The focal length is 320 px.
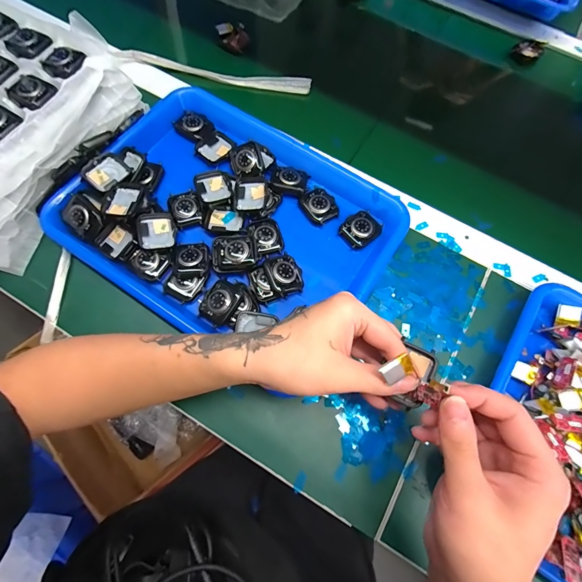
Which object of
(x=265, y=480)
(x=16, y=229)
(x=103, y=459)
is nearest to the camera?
(x=16, y=229)

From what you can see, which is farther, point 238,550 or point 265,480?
point 265,480

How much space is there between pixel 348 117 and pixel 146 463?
39.08 inches

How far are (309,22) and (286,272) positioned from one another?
8.423ft

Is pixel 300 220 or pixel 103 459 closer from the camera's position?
pixel 300 220

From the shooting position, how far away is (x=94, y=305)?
0.375 metres

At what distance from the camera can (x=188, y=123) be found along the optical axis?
0.389m

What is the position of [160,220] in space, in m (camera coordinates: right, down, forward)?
(-0.144, -0.077, 0.347)

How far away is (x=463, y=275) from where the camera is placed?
14.08 inches

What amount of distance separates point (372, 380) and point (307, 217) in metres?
0.213

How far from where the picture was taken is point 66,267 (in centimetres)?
33.6

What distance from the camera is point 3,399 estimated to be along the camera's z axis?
24.4cm

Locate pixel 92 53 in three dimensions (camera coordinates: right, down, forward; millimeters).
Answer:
(-218, -261, 346)

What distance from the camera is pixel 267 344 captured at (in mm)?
223

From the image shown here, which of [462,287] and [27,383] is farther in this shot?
[462,287]

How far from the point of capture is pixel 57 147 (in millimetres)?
332

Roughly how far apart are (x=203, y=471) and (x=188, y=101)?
510 millimetres

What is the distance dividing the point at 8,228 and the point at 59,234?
4.7 cm

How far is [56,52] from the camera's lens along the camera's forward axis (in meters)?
0.340

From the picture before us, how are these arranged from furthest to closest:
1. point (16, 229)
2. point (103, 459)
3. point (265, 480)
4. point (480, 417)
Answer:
1. point (103, 459)
2. point (265, 480)
3. point (16, 229)
4. point (480, 417)

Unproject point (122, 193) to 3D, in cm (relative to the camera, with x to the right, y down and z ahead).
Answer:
(-18.3, -10.6, 34.4)

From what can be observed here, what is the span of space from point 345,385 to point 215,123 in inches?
14.03

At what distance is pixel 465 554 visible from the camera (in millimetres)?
177
